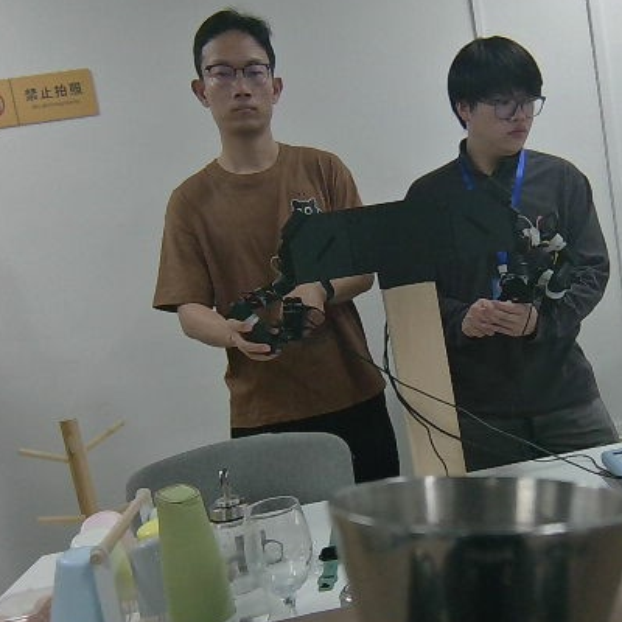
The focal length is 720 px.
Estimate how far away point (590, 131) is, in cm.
262.4
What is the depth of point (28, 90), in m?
2.346
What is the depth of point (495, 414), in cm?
169.9
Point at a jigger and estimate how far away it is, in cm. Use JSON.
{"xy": [485, 577], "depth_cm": 19.7}
